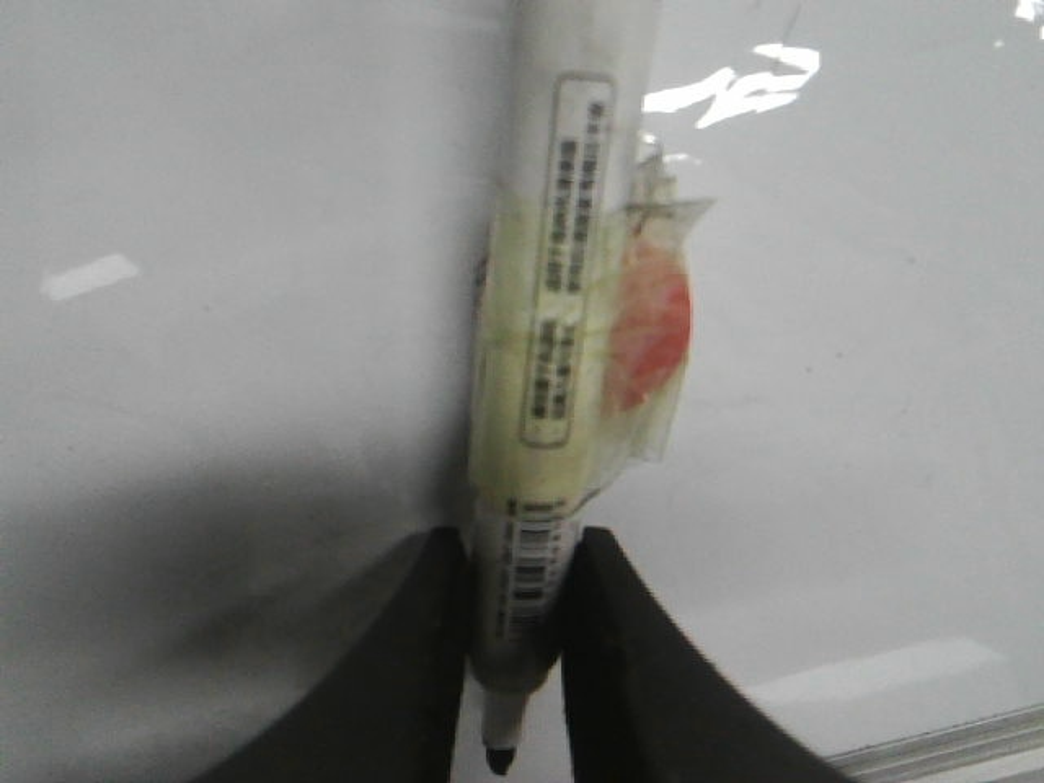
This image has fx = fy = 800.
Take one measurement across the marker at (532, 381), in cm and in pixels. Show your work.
Physical size: about 1.6 cm
Edges: (476, 374), (600, 390)
Size in the image = sqrt((600 - 476)^2 + (390 - 374)^2) = 125 px
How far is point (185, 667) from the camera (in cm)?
13.3
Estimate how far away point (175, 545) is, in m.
0.126
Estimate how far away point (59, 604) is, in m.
0.127
